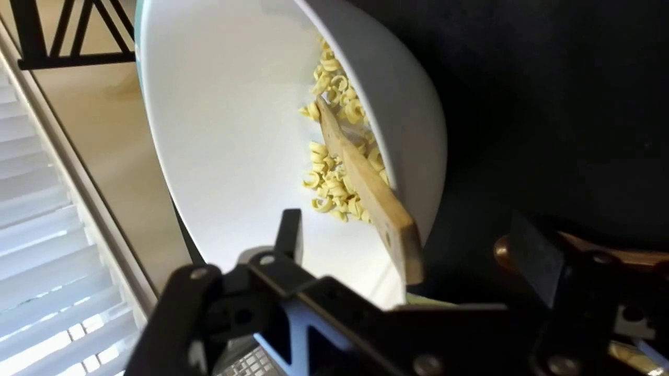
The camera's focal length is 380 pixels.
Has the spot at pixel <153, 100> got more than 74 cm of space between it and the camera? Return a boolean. false
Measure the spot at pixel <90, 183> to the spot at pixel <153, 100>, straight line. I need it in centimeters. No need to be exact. About 82 cm, straight-line.
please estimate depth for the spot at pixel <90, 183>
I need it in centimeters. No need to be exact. Roughly 100 cm.
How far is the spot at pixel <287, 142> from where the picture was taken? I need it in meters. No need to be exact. It's 0.42 m away.
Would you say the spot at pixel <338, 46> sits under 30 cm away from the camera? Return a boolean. true
